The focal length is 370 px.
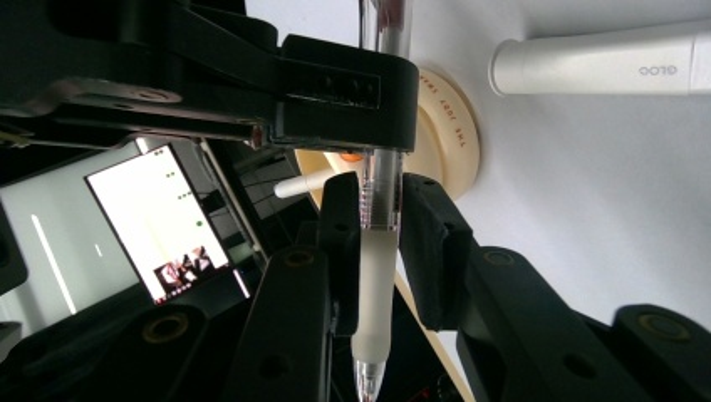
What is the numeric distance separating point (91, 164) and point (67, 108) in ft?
7.553

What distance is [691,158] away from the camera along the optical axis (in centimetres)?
13.9

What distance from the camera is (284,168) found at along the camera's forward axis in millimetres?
1797

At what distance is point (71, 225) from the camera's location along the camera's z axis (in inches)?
74.13

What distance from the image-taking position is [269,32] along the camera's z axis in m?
0.076

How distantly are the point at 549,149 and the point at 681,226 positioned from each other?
64mm

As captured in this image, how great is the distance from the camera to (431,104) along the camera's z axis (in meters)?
0.223

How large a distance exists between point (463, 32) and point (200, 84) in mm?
175

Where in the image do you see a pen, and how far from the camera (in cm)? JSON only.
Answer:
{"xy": [378, 252], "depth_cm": 9.0}

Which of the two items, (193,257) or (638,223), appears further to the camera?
(193,257)

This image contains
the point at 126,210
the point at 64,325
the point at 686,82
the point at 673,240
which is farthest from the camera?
the point at 64,325

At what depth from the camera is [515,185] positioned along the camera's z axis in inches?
8.69

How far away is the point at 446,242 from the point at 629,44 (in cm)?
10.9

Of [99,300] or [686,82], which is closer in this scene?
[686,82]

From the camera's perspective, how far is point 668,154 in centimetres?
14.5

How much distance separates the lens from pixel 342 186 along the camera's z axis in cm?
9.6

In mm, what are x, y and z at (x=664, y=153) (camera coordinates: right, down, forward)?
(125, -19, 146)

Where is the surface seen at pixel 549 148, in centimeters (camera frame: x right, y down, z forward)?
(10.1, -2.8, 19.0)
